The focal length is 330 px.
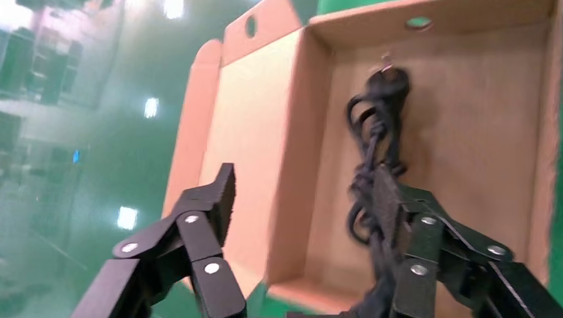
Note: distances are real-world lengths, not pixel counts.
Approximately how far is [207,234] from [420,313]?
0.220 ft

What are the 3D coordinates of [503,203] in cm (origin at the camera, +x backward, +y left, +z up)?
(-22.3, -15.6, -3.1)

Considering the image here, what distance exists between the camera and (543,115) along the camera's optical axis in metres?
0.207

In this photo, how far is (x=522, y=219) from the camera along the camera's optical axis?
21.5cm

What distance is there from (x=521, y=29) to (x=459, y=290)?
0.218m

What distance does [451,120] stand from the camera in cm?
25.2

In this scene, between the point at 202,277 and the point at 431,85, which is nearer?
the point at 202,277

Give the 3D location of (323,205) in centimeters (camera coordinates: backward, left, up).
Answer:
(-31.2, -4.0, -4.5)

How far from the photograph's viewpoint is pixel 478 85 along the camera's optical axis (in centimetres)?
24.5

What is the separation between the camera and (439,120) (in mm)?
258

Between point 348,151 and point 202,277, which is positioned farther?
point 348,151

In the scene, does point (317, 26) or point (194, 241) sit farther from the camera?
point (317, 26)

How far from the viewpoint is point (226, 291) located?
0.085 m

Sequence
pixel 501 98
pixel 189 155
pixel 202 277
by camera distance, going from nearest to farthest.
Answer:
pixel 202 277 → pixel 501 98 → pixel 189 155

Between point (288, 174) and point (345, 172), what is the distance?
0.053 m

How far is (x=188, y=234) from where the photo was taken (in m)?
0.108

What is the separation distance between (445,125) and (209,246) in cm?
22.2

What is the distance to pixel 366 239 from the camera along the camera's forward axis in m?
0.250

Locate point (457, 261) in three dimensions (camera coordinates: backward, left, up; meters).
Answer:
(-0.108, -0.060, -0.035)

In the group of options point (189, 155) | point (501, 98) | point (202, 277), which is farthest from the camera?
point (189, 155)

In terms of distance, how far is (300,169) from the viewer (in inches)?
12.03

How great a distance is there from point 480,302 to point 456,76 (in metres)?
0.203

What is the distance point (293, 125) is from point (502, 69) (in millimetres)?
167
